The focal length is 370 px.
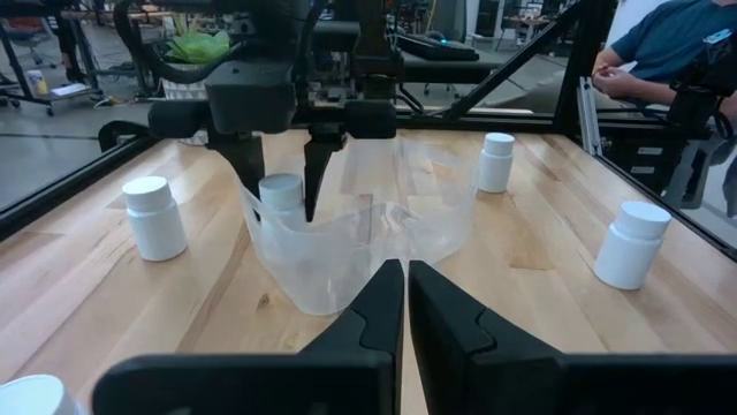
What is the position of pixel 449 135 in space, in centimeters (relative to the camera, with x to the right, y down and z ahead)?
(14.8, -14.5, 70.7)

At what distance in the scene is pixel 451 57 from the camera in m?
1.118

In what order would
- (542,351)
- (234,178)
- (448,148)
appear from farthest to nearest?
(448,148) > (234,178) > (542,351)

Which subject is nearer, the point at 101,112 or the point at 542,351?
the point at 542,351

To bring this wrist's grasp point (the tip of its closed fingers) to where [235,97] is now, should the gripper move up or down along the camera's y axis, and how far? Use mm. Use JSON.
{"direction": "up", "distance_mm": 86}

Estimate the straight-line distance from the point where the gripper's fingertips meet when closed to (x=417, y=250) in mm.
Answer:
249

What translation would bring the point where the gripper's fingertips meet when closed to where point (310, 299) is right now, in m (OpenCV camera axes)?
(-0.059, 0.051, 0.189)

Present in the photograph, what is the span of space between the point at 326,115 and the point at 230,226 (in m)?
0.195

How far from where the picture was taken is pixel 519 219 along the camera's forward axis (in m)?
0.427

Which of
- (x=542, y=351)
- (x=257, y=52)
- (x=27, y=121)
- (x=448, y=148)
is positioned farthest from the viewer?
(x=27, y=121)

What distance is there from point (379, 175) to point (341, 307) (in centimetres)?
24.8

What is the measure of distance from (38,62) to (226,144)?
450.8 cm

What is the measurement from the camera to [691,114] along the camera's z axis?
733 mm

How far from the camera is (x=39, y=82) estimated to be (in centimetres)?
323.0

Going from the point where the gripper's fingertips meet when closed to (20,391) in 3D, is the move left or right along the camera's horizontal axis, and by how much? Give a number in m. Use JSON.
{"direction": "left", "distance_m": 0.162}

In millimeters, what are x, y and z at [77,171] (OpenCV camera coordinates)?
(-391, -54, 490)

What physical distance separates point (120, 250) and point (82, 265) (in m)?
0.032

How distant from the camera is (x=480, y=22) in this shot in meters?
3.299

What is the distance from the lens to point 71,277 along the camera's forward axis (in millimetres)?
320

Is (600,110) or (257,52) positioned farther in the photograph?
(600,110)

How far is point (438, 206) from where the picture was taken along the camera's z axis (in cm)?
45.7

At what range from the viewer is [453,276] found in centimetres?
33.3

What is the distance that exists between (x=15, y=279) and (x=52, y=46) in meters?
4.324

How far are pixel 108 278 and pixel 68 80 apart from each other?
4.282 meters

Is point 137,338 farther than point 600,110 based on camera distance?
No

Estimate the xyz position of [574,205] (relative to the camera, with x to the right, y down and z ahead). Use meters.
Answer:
(0.253, -0.008, 0.464)

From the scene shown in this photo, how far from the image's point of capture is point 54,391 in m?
0.160
